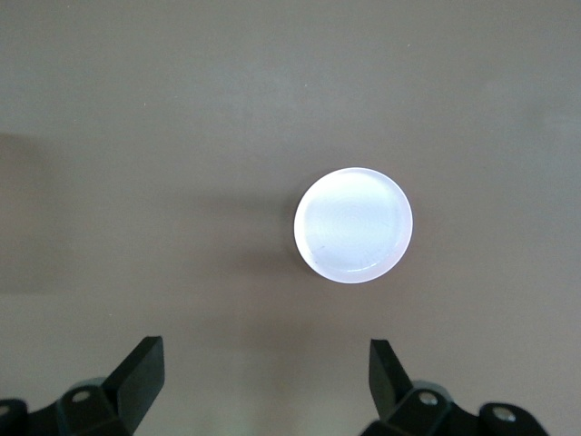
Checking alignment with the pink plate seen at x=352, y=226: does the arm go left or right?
right
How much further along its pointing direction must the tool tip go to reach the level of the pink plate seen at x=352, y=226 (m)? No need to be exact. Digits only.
0.40
